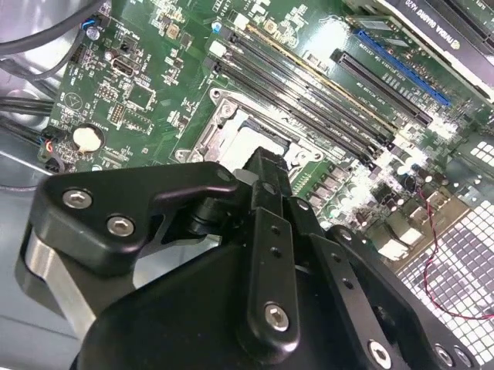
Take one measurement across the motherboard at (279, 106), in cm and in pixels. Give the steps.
Physical size ~ 30.0 cm
Endpoints: (74, 53), (451, 152)
Size in pixels = sqrt((451 - 74)**2 + (152 - 53)**2) = 390 px
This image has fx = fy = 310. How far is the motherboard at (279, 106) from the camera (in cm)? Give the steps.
Depth = focal length * physical size / size in pixels = 310 * 30.0 / 390 = 23.8 cm
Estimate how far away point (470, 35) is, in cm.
20.4
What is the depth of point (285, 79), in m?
0.218
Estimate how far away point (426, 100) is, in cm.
23.2
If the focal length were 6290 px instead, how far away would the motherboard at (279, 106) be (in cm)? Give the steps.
Depth = focal length * physical size / size in pixels = 6290 * 30.0 / 390 = 483.8 cm
